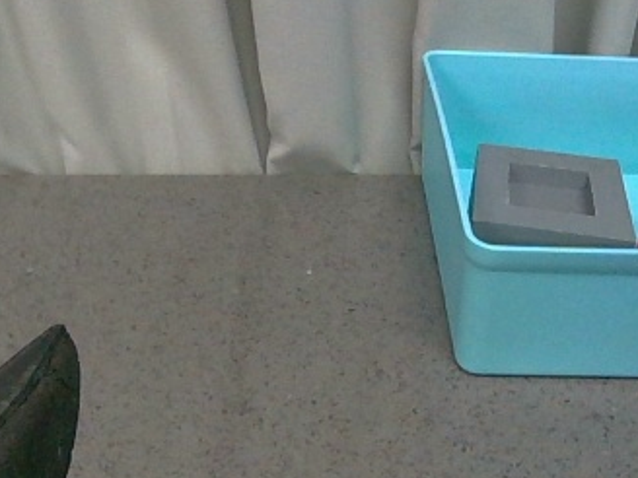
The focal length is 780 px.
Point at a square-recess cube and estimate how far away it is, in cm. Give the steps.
Location: (535, 199)
Edges: (473, 193), (625, 198)
Size in pixels = sqrt((625 - 473)^2 + (198 - 193)^2) = 152 px
Actual size ≈ 9.0 cm
Depth = focal length * actual size / size in pixels = 780 * 9.0 / 152 = 46.2 cm
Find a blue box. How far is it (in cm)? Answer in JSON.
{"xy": [530, 307], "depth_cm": 41.1}
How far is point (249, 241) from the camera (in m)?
0.554
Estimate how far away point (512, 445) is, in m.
0.410
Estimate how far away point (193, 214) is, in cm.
57.9
